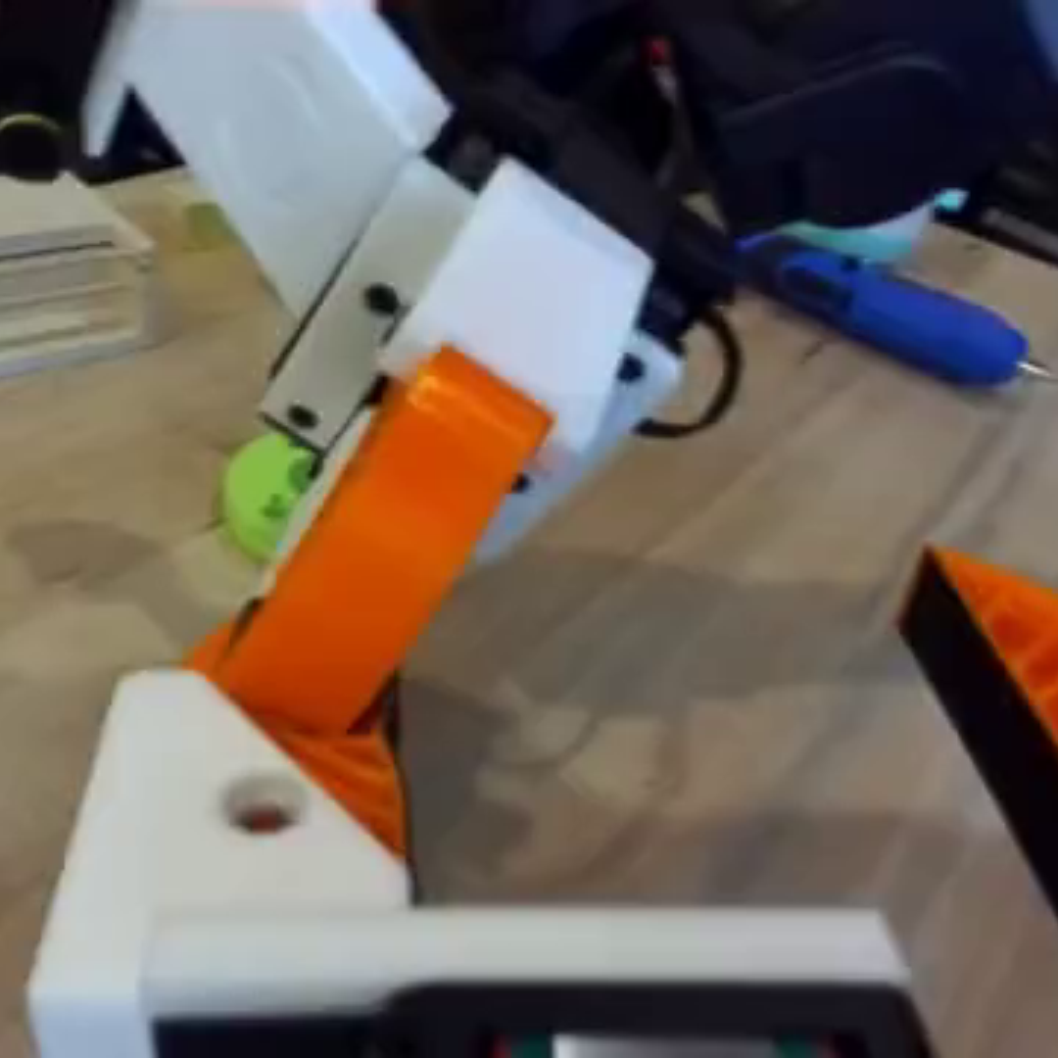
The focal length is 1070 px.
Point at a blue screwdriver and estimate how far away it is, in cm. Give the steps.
Location: (903, 318)
Edges: (884, 350), (911, 282)
Span in pixels = √((911 - 884)² + (350 - 282)²) = 73 px
Actual span ≈ 4.4 cm
Depth = focal length × actual span / span in pixels = 1070 × 4.4 / 73 = 64.5 cm
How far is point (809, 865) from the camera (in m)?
0.35
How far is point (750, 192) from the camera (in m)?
0.28
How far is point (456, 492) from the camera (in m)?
0.14
